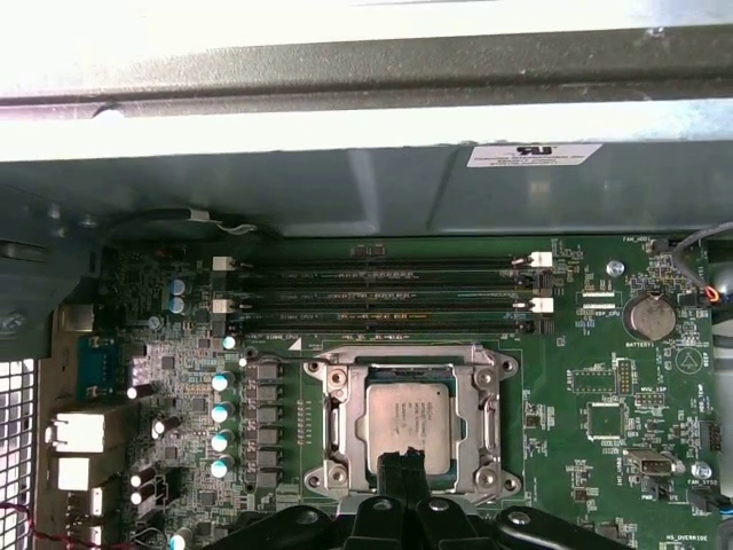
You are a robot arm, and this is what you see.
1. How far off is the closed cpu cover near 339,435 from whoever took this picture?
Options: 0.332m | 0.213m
0.213m
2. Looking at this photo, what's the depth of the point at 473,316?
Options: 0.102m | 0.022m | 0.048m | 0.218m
0.218m
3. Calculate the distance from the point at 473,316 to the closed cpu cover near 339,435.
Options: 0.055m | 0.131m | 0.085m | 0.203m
0.085m
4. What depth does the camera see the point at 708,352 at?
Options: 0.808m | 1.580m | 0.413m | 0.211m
0.211m
